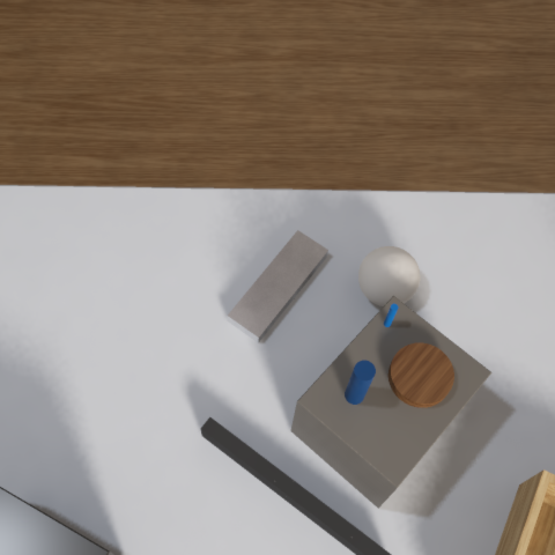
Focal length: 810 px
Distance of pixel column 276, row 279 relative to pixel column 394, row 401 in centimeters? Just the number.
13
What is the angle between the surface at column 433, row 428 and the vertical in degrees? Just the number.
90
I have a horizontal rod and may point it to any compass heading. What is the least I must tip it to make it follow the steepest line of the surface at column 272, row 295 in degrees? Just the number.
0
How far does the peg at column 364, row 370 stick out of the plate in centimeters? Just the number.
4
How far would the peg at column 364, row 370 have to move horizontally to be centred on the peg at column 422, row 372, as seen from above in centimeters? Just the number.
4
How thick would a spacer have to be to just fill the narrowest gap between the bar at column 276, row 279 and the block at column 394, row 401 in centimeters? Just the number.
5
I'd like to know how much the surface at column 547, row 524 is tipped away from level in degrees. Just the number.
0
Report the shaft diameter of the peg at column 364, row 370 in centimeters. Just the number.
1
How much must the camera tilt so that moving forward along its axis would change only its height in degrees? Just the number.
25
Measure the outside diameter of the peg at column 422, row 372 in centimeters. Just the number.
3
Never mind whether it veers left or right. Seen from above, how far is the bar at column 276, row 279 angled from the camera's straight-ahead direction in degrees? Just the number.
31
